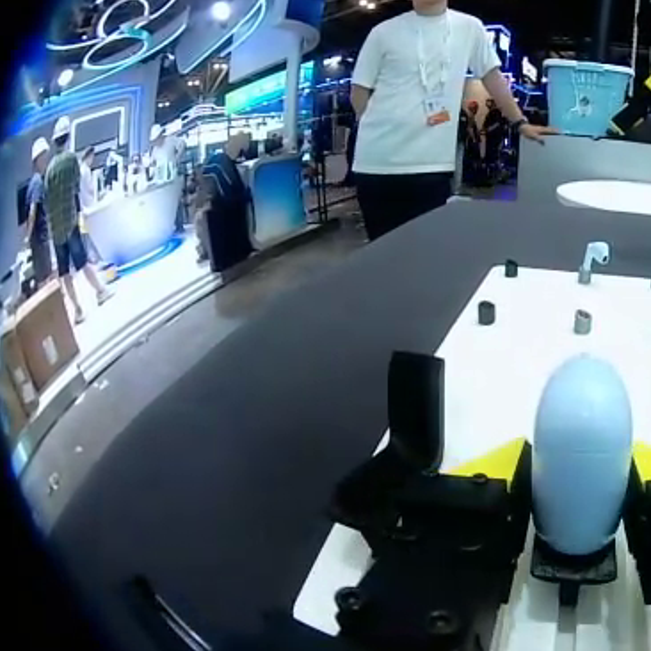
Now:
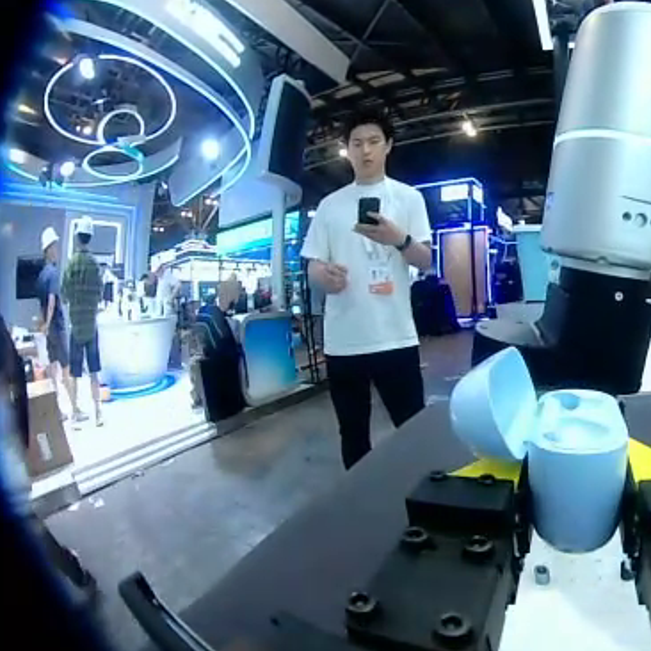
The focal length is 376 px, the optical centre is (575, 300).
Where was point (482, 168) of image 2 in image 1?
[511, 18]
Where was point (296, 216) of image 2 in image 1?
[310, 65]
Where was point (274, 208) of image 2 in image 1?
[290, 56]
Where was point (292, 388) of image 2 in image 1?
[298, 230]
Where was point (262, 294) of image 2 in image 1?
[273, 139]
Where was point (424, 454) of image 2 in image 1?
[444, 235]
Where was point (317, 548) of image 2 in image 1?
[317, 311]
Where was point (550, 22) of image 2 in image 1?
out of view
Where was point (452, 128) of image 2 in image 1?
out of view
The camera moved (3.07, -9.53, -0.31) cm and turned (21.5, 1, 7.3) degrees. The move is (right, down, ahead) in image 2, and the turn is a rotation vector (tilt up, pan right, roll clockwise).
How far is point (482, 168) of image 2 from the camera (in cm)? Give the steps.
Same point in image 1: (511, 18)
Lens distortion: too large to triangulate
Depth by eye: about 610.6 cm
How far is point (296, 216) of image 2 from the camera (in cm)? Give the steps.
Same point in image 1: (310, 65)
Lens distortion: too large to triangulate
Depth by eye: about 506.8 cm
